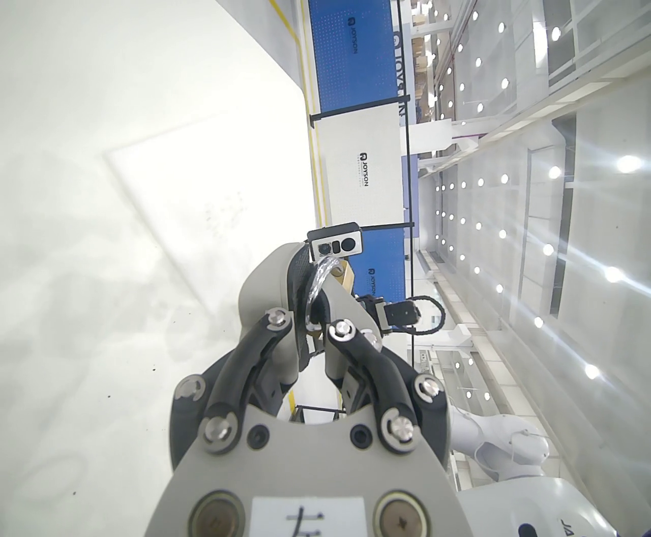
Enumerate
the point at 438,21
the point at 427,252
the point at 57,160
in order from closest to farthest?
the point at 57,160 < the point at 438,21 < the point at 427,252

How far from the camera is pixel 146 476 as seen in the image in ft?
0.71

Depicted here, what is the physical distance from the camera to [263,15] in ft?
5.91

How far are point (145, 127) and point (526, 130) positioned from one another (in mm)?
5809

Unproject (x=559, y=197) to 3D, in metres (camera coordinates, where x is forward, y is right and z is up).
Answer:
(3.522, 3.772, 1.111)

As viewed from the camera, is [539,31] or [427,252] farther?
[427,252]

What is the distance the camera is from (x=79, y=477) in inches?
6.34

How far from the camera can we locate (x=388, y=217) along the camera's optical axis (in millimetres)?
3060

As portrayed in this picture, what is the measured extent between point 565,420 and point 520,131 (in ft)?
16.63

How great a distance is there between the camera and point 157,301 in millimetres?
235

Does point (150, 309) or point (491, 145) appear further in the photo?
point (491, 145)

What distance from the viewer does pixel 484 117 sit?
4738mm

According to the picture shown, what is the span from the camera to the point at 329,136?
297.5 centimetres

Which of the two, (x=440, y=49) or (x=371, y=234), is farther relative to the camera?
(x=440, y=49)

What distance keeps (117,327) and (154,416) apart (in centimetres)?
10.2

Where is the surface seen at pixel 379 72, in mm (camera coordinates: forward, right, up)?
(2619, 701, 2188)

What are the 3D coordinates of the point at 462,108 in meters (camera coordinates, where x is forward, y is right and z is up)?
(5.426, 3.395, 3.742)

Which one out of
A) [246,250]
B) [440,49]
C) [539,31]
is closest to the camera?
[246,250]

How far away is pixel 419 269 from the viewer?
7233 mm

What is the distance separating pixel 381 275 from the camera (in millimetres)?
3217

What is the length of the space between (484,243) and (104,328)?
22.564 ft

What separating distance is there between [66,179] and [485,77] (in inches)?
259.98

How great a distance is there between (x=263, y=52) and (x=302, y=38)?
3.18m
